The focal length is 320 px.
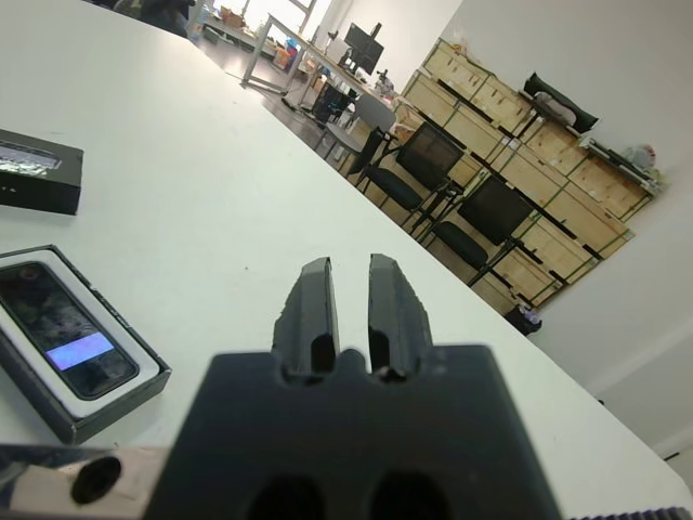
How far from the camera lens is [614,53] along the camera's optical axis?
2.486 m

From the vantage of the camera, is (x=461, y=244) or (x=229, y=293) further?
(x=461, y=244)

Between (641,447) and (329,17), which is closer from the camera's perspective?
(641,447)

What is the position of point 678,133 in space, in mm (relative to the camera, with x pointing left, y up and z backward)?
(-2483, 1117, -2401)

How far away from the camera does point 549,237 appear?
2.692 metres

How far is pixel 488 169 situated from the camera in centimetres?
287.1

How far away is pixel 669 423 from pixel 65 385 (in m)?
3.557

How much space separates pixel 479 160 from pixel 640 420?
2506 mm

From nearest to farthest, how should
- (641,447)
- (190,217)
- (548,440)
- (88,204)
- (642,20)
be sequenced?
(88,204) < (190,217) < (548,440) < (641,447) < (642,20)

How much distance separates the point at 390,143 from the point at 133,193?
2.665 meters

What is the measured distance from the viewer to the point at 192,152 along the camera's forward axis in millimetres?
394

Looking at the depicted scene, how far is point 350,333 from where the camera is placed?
31.7 centimetres

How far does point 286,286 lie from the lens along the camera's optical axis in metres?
0.313

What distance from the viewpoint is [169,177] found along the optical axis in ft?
1.091

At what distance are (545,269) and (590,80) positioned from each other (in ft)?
5.168

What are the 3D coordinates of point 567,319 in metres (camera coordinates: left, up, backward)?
(-1.777, -0.349, -2.716)

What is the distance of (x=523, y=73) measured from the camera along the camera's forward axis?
2.740 m

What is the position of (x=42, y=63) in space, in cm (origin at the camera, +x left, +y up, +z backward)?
(35.7, 24.3, -34.4)

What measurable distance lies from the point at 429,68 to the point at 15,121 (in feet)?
10.967

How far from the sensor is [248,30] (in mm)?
3671

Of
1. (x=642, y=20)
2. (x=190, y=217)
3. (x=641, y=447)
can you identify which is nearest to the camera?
(x=190, y=217)

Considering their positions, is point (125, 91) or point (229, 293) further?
point (125, 91)

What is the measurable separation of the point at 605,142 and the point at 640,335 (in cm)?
157.3
